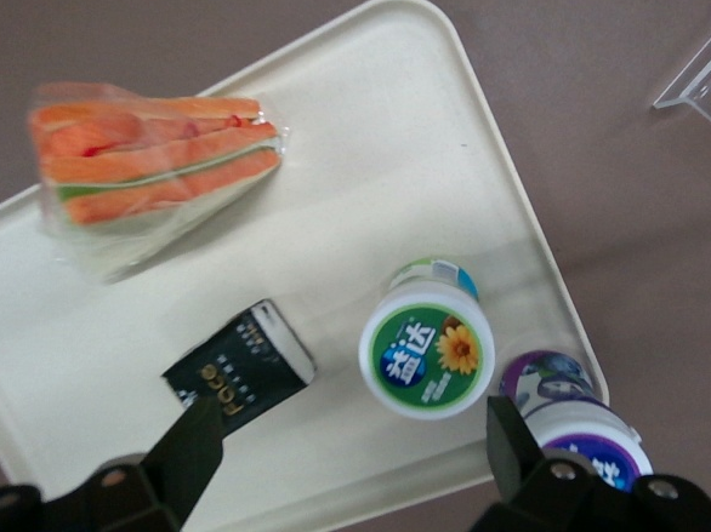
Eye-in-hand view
How much lateral travel brings the tool tip in line with the green-and-yellow label at pixel (427, 349) (millimetres)? Right 25 millimeters.
How far above or below the gripper's pointing line does the tray at pixel (358, 158) sit in the in-hand camera (millimetres)? Up 86 millimeters.
What is the forward (approach-axis) distance from the jaw tips to the green-and-yellow label at pixel (427, 349) (millimetres)? Approximately 31 millimeters.
tcp to the tray at pixel (358, 158) along the approach axis, how far
[millimetres] Approximately 116 millimeters.
